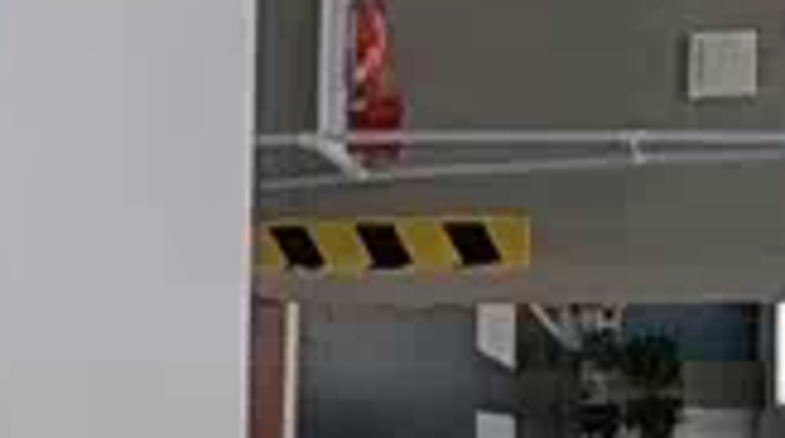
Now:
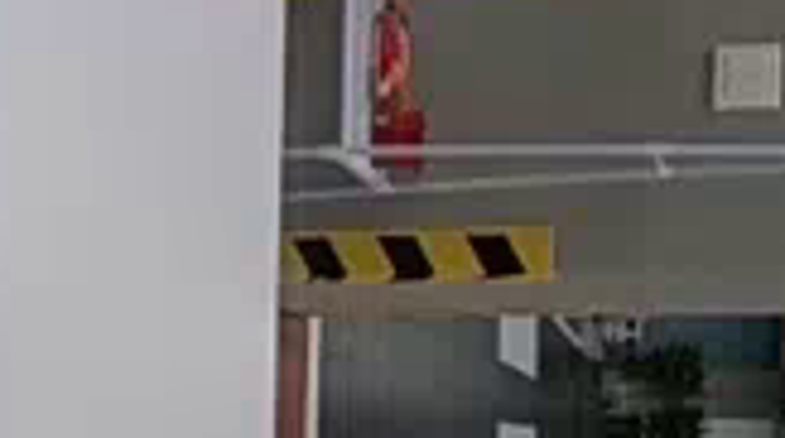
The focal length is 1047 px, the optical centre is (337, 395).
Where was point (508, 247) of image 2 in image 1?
[484, 235]
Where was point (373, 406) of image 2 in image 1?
[352, 394]
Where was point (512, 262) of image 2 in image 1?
[489, 250]
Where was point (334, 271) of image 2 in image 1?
[311, 259]
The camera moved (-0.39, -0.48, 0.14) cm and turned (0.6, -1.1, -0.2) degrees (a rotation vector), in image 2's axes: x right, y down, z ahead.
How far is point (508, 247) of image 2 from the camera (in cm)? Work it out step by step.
Same point in image 1: (484, 235)
Lens distortion: small
Corrected for the turn = (484, 235) rotated by (-0.6, 1.1, 0.2) degrees = (505, 246)
Parallax in x = 505 - 508 = -3 px, too small to triangulate
Depth by eye: about 211.1 cm
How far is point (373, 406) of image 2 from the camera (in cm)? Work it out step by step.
Same point in image 1: (352, 394)
Lens distortion: small
Corrected for the turn = (352, 394) rotated by (-0.6, 1.1, 0.2) degrees = (372, 405)
Parallax in x = 372 - 373 = -1 px, too small to triangulate
Depth by eye: about 388.8 cm
